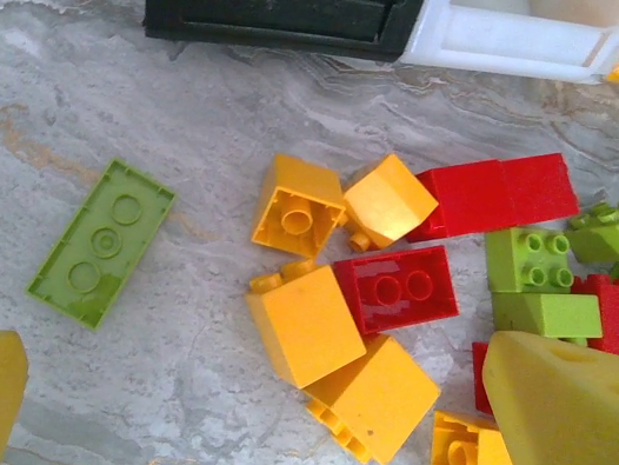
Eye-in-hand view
The end effector reaches the black bin located at (266, 10) with its fingertips after moving 0.5cm right, 5.4cm up and 14.3cm forward.
